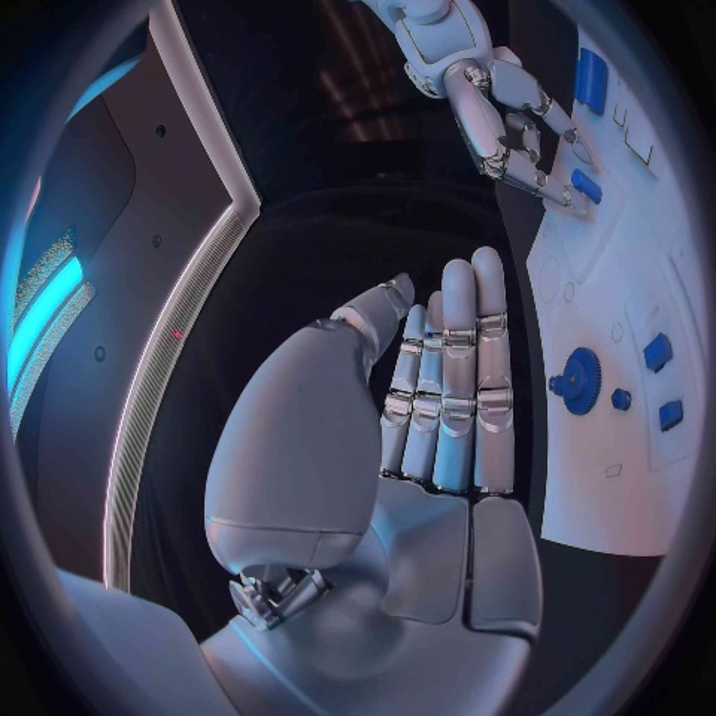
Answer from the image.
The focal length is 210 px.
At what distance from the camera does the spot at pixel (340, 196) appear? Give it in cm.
Around 103.2 cm.

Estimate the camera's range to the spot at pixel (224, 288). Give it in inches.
Around 44.2 in.

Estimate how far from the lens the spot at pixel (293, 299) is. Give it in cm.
Around 83.6 cm.

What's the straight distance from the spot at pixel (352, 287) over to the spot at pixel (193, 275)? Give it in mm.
Around 1243 mm.

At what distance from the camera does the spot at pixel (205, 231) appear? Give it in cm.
Around 119.3 cm.

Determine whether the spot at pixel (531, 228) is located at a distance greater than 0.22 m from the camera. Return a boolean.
True

